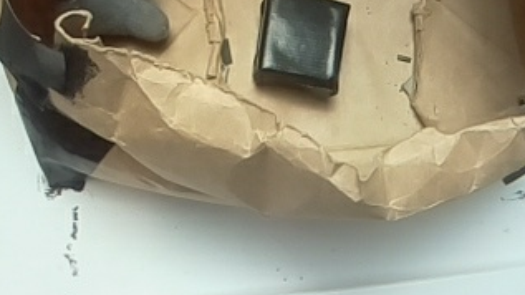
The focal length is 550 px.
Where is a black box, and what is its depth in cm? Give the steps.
Location: (300, 38)
Endpoints: (259, 34), (343, 46)
Size in the image = √((343 - 259)² + (46 - 34)²) = 85 px
Real size ≈ 4.2 cm
Depth = focal length × real size / size in the image = 550 × 4.2 / 85 = 27.2 cm
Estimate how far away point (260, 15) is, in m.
0.290
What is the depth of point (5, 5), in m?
0.173
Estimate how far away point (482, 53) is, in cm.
28.7
